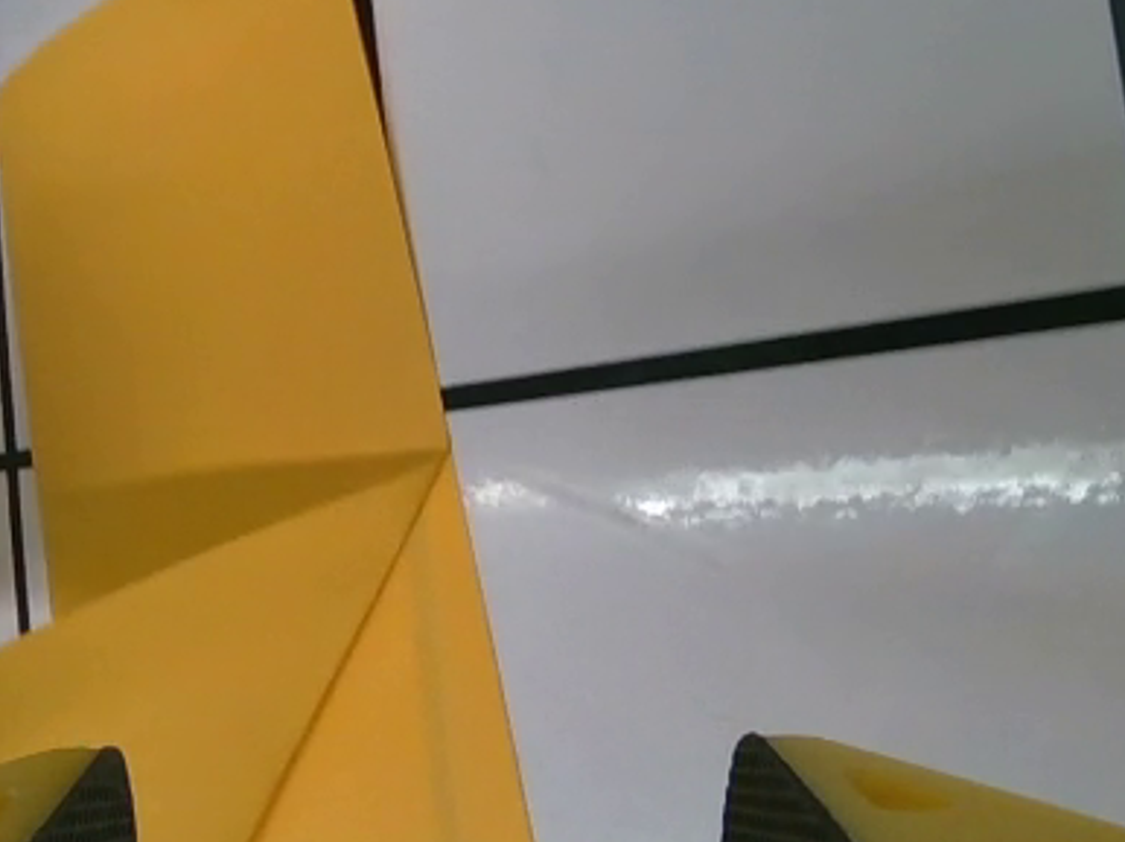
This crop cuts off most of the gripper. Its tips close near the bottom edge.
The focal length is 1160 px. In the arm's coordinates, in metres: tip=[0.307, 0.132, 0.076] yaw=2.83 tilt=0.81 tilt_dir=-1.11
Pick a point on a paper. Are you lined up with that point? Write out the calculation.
Paper: pixel (205, 254)
Going straight down, the gripper lands at: (733, 678)
Gap right in the picture ≈ -0.090 m
Gap up in the picture ≈ 0.065 m
Picture right, in the arm's axes = (cos(yaw), sin(yaw)) = (cos(2.83), sin(2.83)) = (-0.952, 0.307)
Picture up, in the arm's axes = (-sin(yaw), cos(yaw)) = (-0.307, -0.952)
Move = gap right × picture right + gap up × picture up = -0.090 × (-0.952, 0.307) + 0.065 × (-0.307, -0.952) = (0.066, -0.090) m
Target = tip + move = (0.307, 0.132) + (0.066, -0.090) = (0.373, 0.042) m
Distance to move = √(0.066² + (-0.090)²) = 0.112 m
Lined up (within 0.02 m)? 0.112 ≥ 0.02, so no
